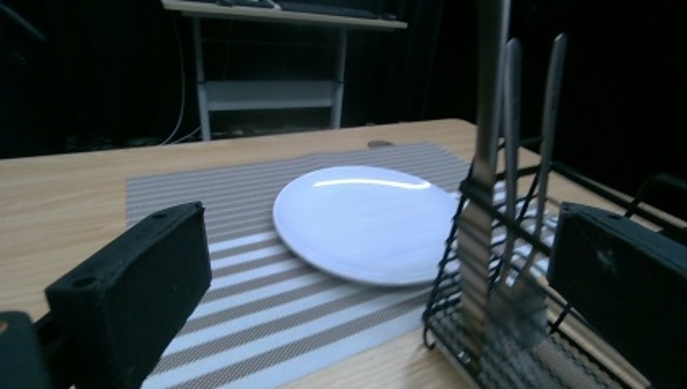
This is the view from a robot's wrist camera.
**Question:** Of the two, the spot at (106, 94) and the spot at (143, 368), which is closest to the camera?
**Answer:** The spot at (143, 368).

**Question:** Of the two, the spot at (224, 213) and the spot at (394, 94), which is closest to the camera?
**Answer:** The spot at (224, 213).

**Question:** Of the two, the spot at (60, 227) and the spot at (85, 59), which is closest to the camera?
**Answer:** The spot at (60, 227).

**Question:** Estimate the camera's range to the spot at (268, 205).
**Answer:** 380 mm.

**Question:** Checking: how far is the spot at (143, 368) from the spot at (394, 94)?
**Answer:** 2569 mm.

